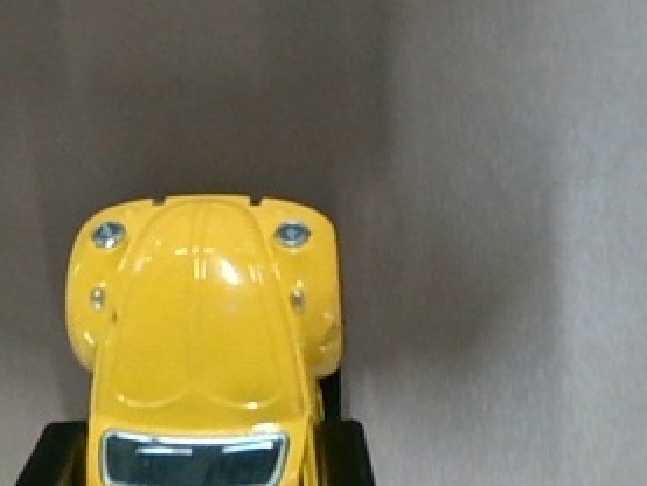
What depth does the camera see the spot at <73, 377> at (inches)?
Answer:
6.7 inches
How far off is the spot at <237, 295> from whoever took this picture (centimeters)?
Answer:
13.6 centimeters
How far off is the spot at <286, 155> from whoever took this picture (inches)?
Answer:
6.3 inches
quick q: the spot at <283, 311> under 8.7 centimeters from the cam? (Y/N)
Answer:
N
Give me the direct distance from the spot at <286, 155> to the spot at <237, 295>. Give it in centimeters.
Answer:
3.5 centimeters
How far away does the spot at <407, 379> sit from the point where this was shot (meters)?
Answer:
0.168 meters
